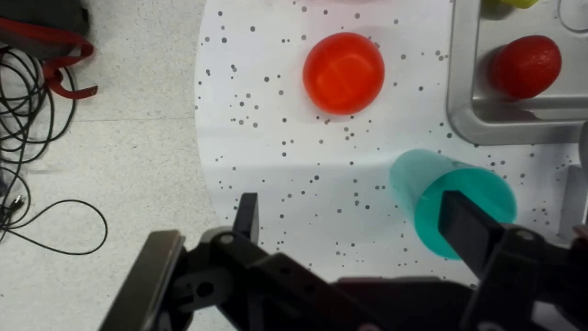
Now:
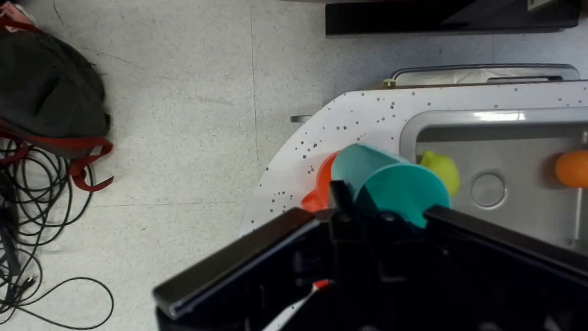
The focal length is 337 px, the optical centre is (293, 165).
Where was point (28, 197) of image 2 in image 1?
[6, 109]
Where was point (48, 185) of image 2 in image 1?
[25, 94]
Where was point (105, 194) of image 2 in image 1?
[90, 107]
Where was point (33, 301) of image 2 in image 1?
[23, 224]
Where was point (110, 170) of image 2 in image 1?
[94, 79]
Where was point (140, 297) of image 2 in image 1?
[135, 222]
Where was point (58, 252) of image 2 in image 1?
[45, 172]
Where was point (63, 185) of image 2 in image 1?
[43, 96]
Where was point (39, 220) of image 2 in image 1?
[21, 136]
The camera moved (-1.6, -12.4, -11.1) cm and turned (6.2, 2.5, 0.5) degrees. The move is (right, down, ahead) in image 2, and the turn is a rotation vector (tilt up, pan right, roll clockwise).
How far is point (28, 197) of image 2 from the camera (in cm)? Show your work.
Same point in image 1: (6, 109)
Lens distortion: small
Without the rotation = (6, 109) rotated by (-6.2, -2.5, -0.5) degrees = (-17, 147)
Shift in y = 147 - 197 = -50 px
Pixels from centre = 147 - 165 = -18 px
Depth = (focal length * move down - pixels from centre * move ahead) / shift = (337 * (-12.4) - (-18) * (-11.1)) / (-50) = (-4178.8 - 199.8) / (-50) = -4378.6 / (-50) = 87.6 cm
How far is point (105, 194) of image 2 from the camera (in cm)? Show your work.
Same point in image 1: (90, 107)
Lens distortion: small
Without the rotation = (90, 107) rotated by (-6.2, -2.5, -0.5) degrees = (72, 145)
Shift in y = 145 - 194 = -49 px
Pixels from centre = 145 - 165 = -20 px
Depth = (focal length * move down - pixels from centre * move ahead) / shift = (337 * (-12.4) - (-20) * (-11.1)) / (-49) = (-4178.8 - 222) / (-49) = -4400.8 / (-49) = 89.8 cm
